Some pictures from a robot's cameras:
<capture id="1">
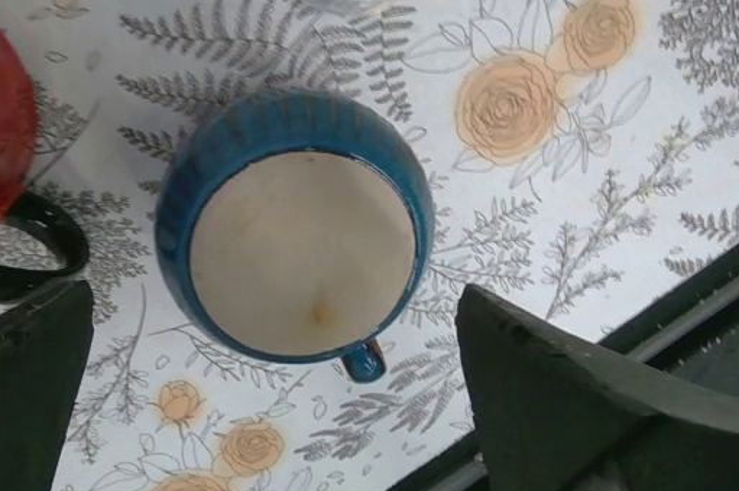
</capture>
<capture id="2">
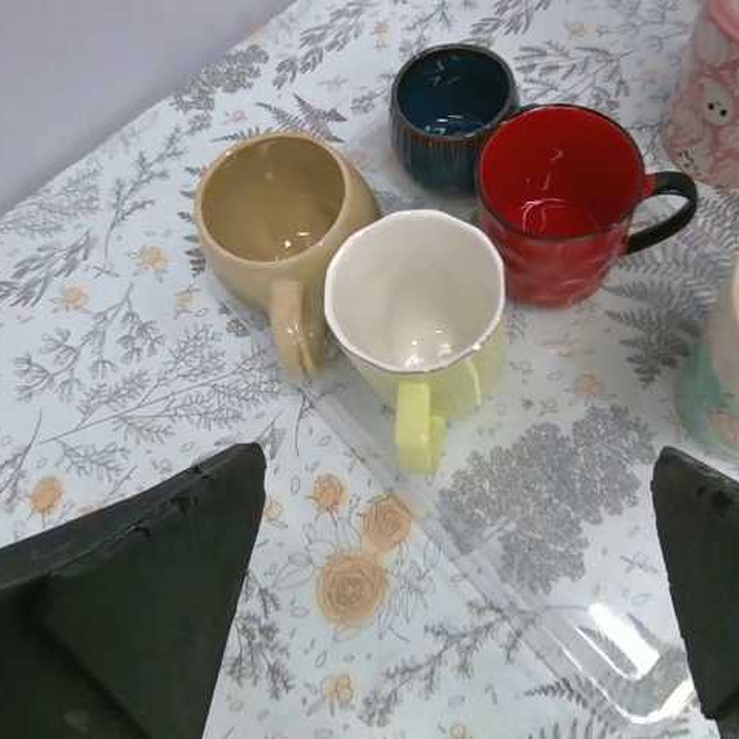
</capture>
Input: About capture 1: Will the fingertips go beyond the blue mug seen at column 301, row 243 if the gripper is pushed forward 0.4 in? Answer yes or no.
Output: No.
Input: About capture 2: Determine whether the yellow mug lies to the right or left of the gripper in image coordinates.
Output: left
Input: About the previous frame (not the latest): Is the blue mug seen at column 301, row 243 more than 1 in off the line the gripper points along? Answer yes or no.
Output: No.
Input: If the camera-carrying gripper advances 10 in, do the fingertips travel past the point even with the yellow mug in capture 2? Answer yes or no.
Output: Yes.
